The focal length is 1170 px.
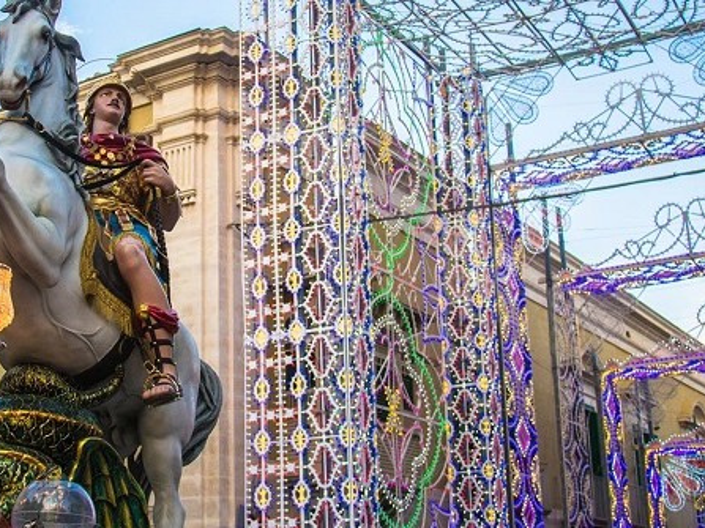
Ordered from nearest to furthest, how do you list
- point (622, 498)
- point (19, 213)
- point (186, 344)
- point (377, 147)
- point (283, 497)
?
point (19, 213), point (186, 344), point (283, 497), point (377, 147), point (622, 498)

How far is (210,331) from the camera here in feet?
43.7

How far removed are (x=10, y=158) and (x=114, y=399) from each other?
3.12 feet

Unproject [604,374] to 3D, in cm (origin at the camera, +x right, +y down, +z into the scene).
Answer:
(396, 174, 1867)

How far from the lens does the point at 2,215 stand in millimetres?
3651

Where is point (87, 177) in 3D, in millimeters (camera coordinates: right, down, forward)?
(-1035, -340, 4500)

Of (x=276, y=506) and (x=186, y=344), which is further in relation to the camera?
(x=276, y=506)

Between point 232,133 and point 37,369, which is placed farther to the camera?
point 232,133

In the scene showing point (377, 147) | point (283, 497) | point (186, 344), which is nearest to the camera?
point (186, 344)

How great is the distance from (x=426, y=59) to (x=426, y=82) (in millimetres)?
294

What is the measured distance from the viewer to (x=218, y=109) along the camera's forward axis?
14.1 m

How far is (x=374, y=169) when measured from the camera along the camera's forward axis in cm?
1304

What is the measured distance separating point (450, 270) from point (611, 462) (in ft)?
19.7

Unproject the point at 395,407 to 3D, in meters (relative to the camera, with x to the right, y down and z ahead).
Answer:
(0.44, 1.51, 12.29)

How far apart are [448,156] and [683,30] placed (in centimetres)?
308

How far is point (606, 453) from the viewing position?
18.5m

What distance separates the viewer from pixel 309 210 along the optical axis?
443 inches

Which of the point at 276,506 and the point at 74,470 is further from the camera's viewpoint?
the point at 276,506

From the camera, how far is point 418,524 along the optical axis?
1276 centimetres

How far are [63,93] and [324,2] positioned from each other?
7453mm

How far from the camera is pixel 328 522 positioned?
10363mm

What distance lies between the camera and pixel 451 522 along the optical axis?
12.6 metres

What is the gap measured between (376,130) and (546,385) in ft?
28.3
